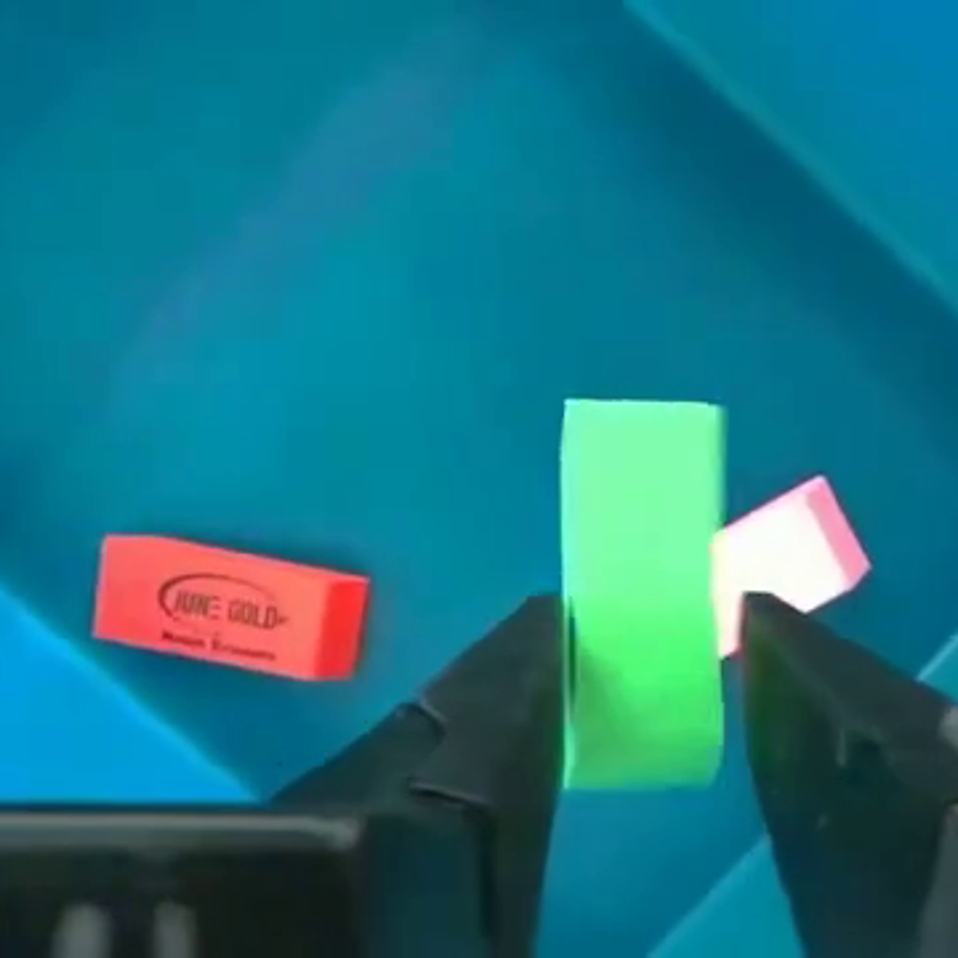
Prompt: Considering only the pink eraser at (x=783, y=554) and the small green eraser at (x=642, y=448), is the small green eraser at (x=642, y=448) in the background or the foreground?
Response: The foreground.

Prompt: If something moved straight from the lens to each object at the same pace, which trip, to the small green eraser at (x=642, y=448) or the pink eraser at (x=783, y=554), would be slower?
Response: The pink eraser.

